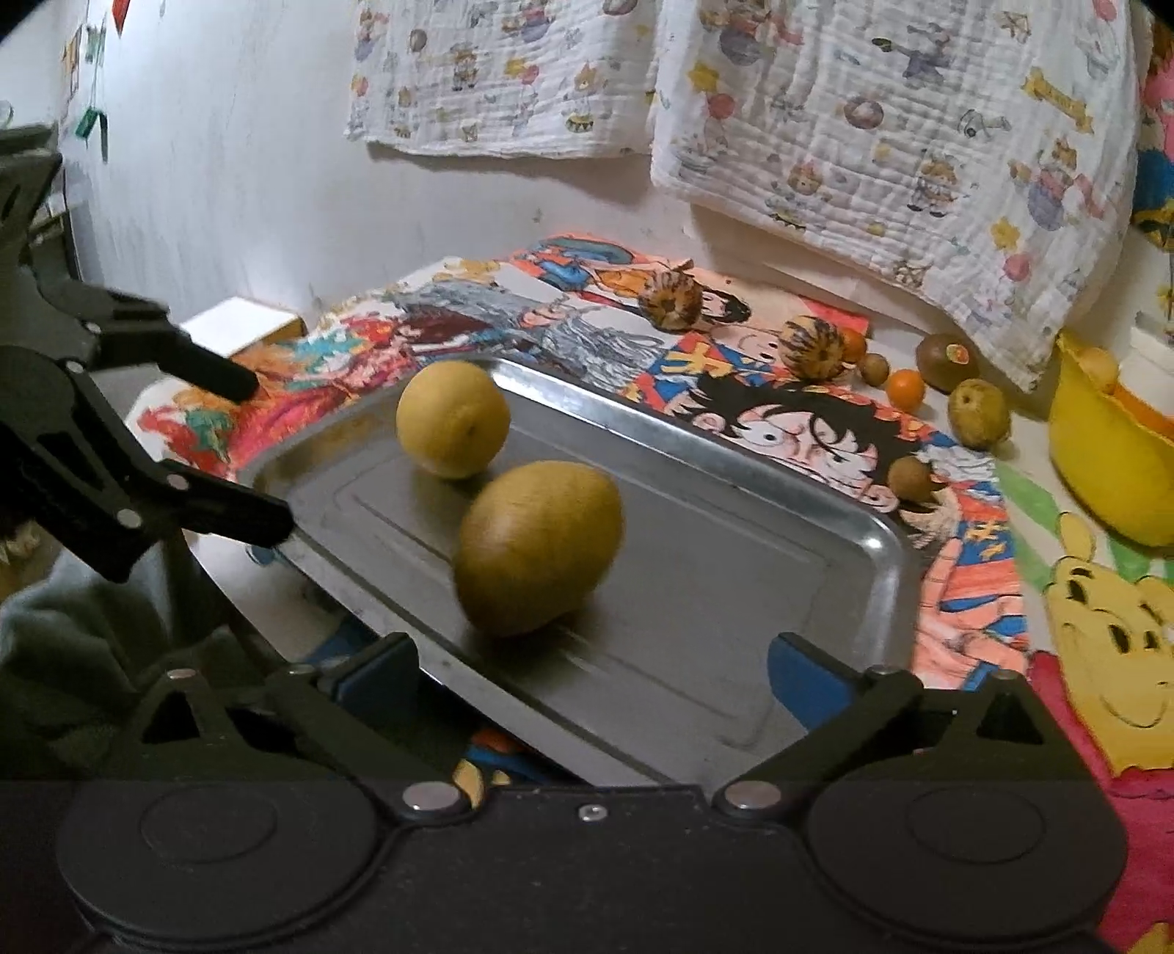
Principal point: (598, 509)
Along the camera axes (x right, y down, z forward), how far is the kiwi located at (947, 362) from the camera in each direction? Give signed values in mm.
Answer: (317, -129, 405)
